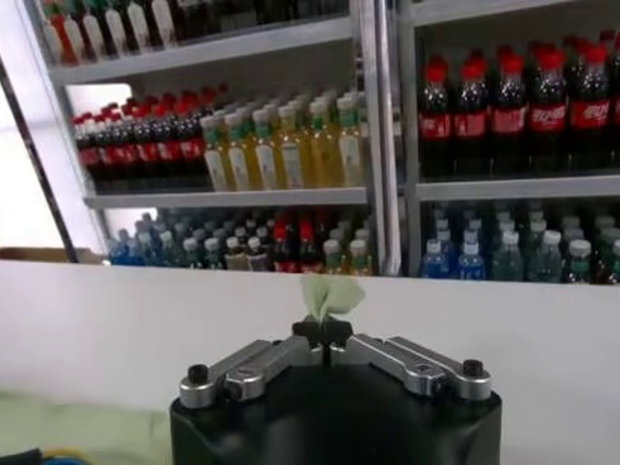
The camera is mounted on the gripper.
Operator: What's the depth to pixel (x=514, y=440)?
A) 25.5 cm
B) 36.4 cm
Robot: A
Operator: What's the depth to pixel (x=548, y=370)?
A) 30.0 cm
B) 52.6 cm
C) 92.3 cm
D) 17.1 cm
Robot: A
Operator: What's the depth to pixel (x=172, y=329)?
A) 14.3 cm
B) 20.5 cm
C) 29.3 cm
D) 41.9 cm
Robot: D
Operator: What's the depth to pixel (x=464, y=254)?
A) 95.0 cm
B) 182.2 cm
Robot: A
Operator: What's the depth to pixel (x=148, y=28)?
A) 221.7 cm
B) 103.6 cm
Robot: B
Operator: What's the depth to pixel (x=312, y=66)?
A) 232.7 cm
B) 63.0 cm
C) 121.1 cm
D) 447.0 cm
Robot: C
